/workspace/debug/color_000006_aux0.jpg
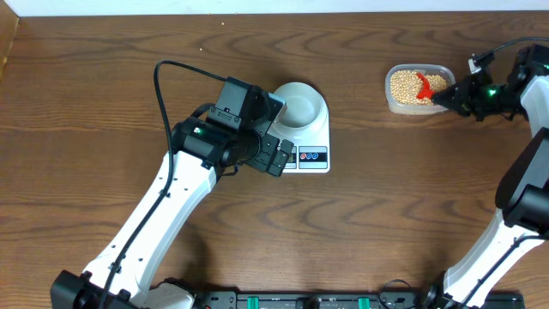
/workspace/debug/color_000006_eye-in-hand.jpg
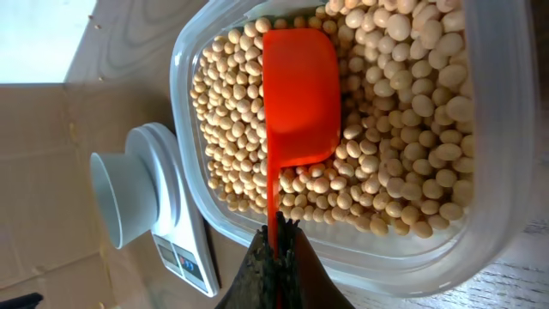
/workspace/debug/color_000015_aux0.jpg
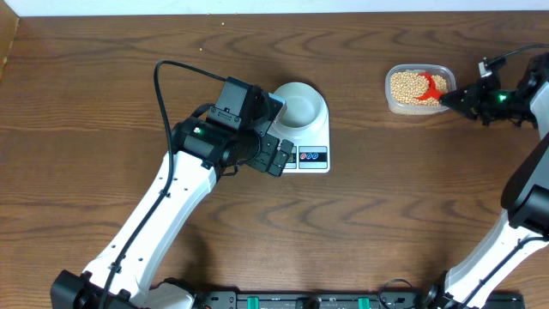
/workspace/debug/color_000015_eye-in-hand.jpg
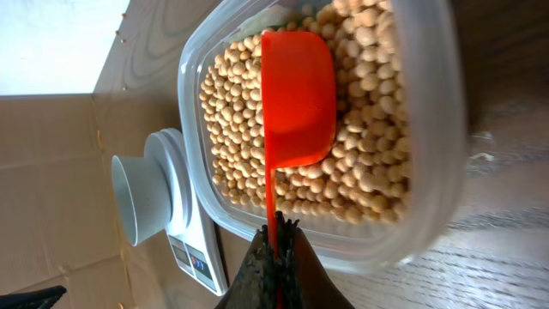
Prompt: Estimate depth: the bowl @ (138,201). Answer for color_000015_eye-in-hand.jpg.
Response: About 12.5 inches from the camera.

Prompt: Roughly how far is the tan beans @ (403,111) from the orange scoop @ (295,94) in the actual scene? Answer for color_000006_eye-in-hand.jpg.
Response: Best guess: 1.5 inches.

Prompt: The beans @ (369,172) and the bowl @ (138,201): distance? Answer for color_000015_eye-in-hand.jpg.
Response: 11.2 inches or so.

